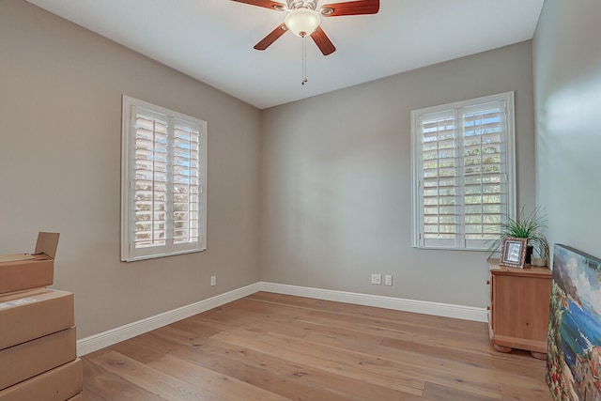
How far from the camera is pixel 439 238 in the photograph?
133 inches

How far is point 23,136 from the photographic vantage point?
2.31 meters

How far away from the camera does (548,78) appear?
7.86 feet

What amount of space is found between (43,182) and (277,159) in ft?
9.38

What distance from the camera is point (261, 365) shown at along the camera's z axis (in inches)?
94.0

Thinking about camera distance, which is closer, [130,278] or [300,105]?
[130,278]

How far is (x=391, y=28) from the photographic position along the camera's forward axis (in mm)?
2740

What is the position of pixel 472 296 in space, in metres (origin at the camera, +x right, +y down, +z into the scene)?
(1.83, 1.01, 3.25)

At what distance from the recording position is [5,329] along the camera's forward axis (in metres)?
1.57

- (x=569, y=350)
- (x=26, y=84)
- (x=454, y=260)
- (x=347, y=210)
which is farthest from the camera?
(x=347, y=210)

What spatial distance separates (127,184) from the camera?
2.94m

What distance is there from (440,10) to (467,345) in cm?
284

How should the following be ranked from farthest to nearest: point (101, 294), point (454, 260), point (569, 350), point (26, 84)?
1. point (454, 260)
2. point (101, 294)
3. point (26, 84)
4. point (569, 350)

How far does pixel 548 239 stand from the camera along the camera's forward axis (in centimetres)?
257

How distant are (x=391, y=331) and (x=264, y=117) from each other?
3477 millimetres

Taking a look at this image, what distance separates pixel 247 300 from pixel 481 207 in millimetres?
3090

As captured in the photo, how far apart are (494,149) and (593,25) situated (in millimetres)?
1723

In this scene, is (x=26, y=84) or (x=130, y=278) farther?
(x=130, y=278)

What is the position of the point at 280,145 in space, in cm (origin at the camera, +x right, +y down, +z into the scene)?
(-31, -84, 466)

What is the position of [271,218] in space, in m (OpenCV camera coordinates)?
(-0.44, 0.27, 4.70)

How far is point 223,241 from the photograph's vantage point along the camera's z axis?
408cm

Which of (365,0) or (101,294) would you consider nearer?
(365,0)

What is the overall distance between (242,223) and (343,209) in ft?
4.81
